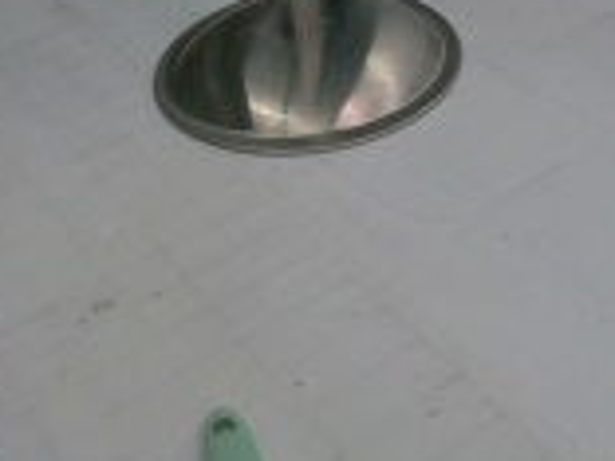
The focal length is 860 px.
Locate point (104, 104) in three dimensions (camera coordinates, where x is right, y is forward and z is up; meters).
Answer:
(-0.097, 0.413, 0.060)

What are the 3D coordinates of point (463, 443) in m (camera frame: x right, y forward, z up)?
(0.046, 0.251, -0.063)

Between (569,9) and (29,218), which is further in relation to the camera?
(569,9)

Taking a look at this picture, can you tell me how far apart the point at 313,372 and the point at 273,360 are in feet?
0.048

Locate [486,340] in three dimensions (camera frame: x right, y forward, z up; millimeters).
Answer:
(59, 279, -36)

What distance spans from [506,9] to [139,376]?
0.271 m

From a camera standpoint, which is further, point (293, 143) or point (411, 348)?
point (293, 143)

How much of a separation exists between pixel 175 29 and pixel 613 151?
0.773ft

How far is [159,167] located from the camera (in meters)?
0.371

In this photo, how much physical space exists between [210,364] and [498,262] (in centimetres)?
10.8

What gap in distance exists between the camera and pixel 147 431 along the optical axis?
10.49 inches

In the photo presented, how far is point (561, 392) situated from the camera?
261 mm

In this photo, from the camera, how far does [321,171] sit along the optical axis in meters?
0.357

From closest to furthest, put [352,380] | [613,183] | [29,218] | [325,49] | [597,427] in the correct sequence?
[597,427], [352,380], [613,183], [29,218], [325,49]

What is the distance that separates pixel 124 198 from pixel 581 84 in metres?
0.205

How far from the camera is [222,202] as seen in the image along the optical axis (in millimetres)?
348

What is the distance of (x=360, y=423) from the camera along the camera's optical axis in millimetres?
261

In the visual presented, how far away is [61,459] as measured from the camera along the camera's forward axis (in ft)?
0.860

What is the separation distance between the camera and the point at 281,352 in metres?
0.286

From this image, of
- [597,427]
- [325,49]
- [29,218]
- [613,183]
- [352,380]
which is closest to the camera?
[597,427]

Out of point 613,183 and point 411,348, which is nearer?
point 411,348

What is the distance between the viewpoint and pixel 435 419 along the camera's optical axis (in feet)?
0.848

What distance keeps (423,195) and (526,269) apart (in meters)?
0.056
